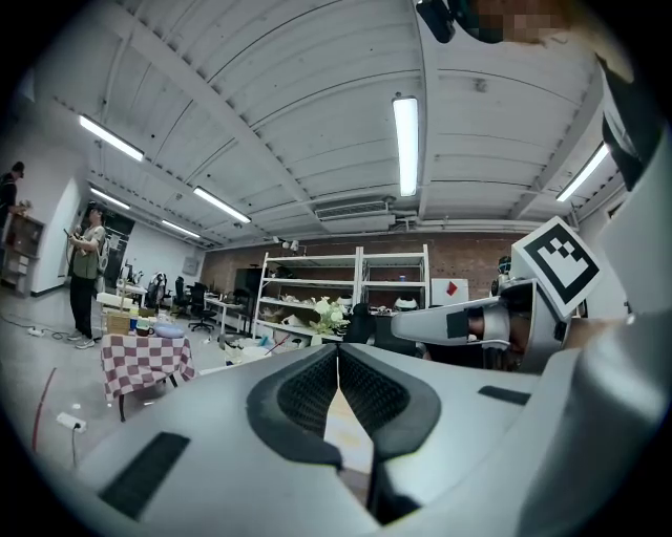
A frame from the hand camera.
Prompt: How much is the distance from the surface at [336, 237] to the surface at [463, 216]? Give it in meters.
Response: Roughly 2.652 m.

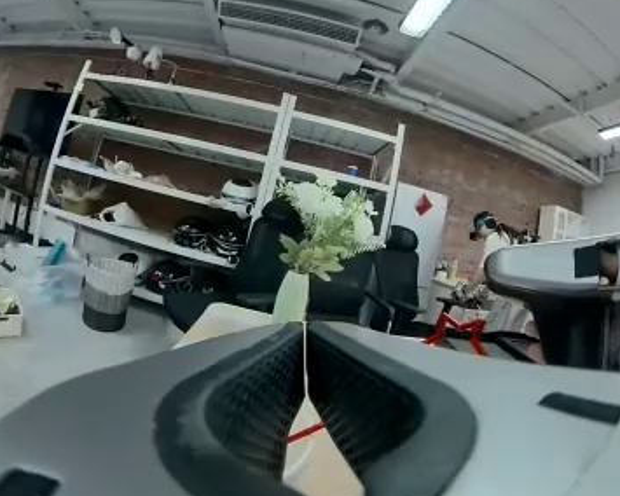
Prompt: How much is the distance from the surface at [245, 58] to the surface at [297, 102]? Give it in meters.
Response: Roughly 0.728 m.

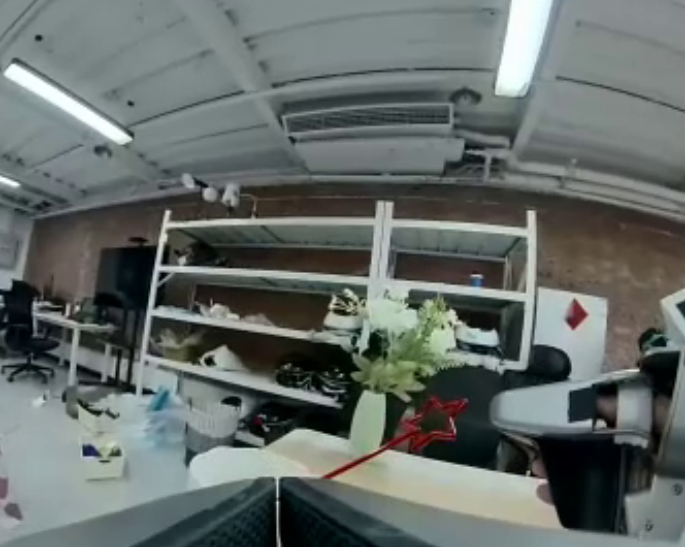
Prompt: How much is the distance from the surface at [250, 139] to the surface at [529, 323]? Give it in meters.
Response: Roughly 2.862 m.

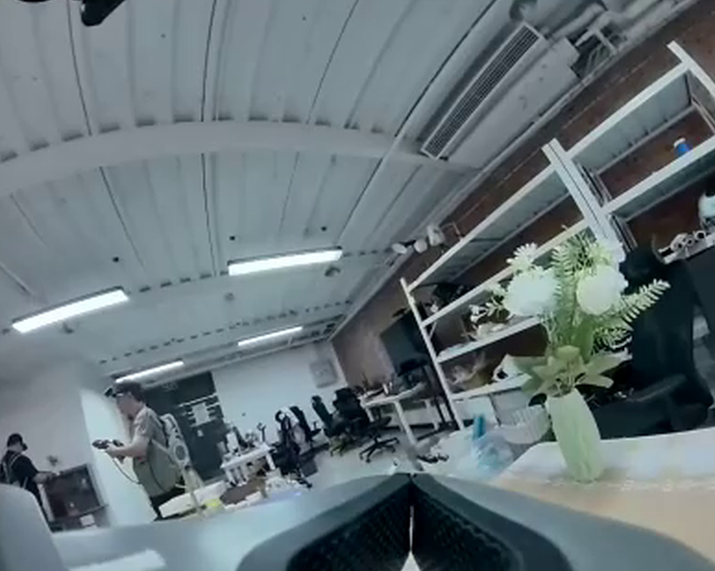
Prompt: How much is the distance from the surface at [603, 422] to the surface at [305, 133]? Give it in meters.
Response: Roughly 2.478 m.

